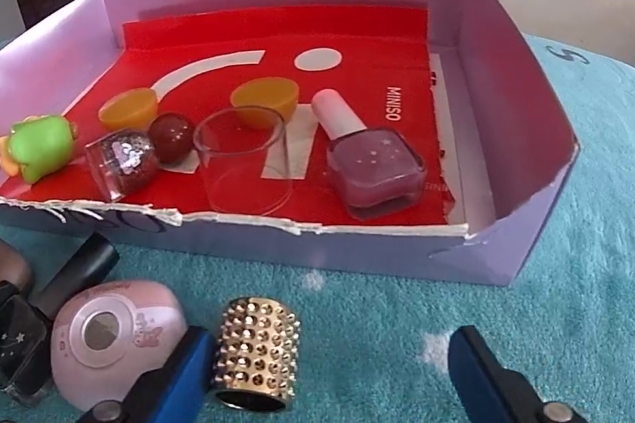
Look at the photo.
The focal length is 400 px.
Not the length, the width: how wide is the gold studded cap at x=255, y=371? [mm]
24 mm
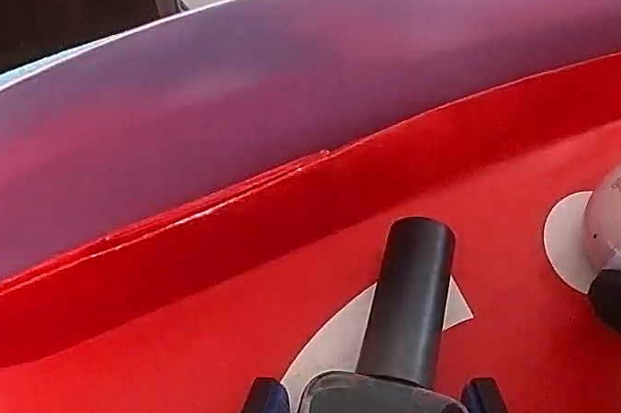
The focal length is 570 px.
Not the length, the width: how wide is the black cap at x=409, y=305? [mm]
16 mm
